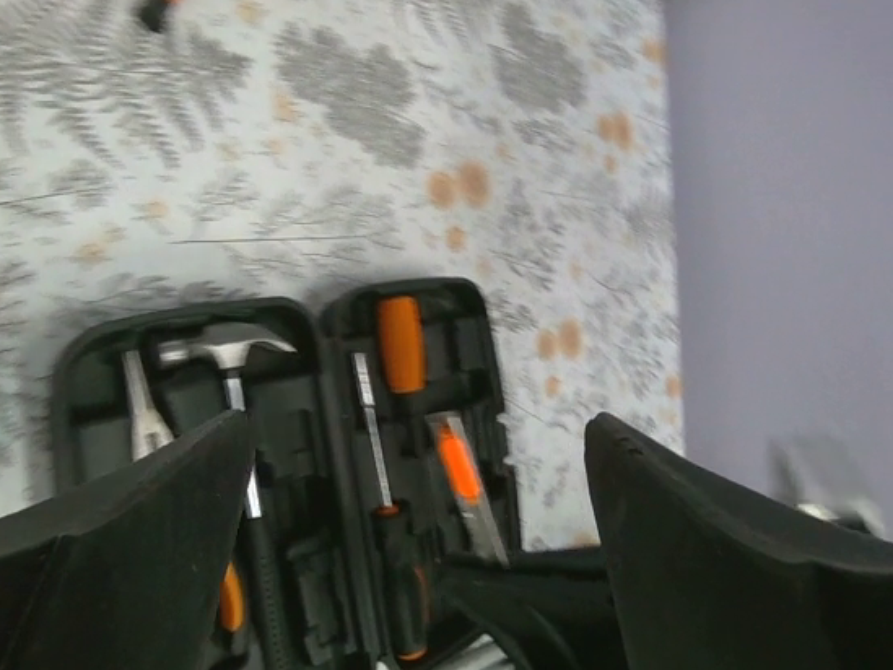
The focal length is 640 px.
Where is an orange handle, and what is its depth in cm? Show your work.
Pixel: (400, 334)
Endpoints: (397, 298), (406, 392)
Apparent size = √((406 - 397)² + (392 - 298)²) = 94 px
Physical size ≈ 6.1 cm
Distance = focal length × physical size / apparent size = 640 × 6.1 / 94 = 41.5 cm
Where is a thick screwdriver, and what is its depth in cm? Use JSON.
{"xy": [407, 602], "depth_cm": 39.6}
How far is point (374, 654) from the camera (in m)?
0.378
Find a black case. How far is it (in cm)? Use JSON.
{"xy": [317, 480], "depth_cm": 36.8}
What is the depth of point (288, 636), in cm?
35.1
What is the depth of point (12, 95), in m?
0.287
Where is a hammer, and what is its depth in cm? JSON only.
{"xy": [226, 342], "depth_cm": 33.0}
